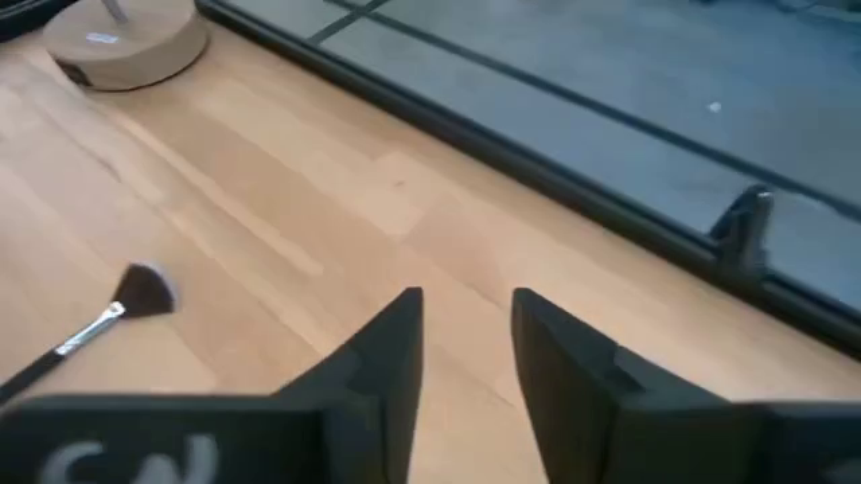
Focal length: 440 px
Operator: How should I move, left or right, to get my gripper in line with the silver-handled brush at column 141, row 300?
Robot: Left
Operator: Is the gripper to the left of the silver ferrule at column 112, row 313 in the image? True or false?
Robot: False
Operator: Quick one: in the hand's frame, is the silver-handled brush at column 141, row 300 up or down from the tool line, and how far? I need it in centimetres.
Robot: 8.0 centimetres down
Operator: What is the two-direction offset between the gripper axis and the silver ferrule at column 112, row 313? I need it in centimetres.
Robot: 21.4 centimetres left, then 8.5 centimetres down
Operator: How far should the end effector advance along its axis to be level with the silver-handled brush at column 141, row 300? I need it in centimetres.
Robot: ~16.0 centimetres
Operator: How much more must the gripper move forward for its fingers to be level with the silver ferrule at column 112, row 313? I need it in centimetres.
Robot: ~15.1 centimetres
